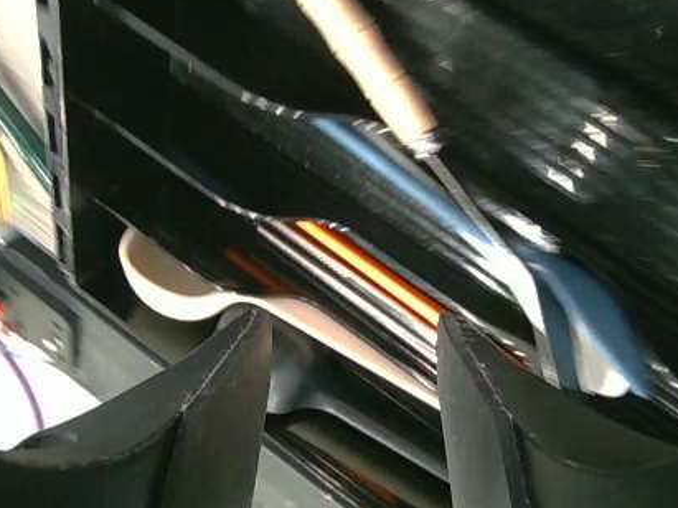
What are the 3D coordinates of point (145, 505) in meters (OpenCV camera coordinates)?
(-0.020, 0.026, 0.067)

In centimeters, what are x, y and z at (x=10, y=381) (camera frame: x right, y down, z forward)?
(-28.9, 11.2, 57.7)

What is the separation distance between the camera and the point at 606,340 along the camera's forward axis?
15.9 cm

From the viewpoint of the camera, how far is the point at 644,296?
0.577 ft

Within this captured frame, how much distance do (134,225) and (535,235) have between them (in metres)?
0.15

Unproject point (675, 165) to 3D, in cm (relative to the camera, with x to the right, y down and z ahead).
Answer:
(8.2, -2.1, 15.3)

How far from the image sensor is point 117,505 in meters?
0.06

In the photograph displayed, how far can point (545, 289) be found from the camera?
171 millimetres

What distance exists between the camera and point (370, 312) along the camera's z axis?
0.786 ft

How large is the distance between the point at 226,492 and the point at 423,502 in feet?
0.64

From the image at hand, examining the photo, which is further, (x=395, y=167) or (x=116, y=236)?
(x=116, y=236)

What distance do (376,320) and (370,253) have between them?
0.097ft

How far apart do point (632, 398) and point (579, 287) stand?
0.171ft

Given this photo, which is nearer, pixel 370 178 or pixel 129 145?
pixel 370 178

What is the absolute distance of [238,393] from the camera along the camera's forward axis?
0.11 m

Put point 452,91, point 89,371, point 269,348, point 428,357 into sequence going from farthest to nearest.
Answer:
point 89,371 > point 428,357 > point 452,91 > point 269,348

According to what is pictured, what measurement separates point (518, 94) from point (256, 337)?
9.3cm

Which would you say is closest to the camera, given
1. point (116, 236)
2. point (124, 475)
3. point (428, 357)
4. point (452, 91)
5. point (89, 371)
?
point (124, 475)

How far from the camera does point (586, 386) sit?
0.605 ft

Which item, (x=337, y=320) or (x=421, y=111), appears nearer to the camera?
(x=421, y=111)

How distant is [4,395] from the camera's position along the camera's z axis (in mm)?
610

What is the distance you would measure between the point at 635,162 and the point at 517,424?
10.2cm

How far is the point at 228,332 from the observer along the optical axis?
12.6cm
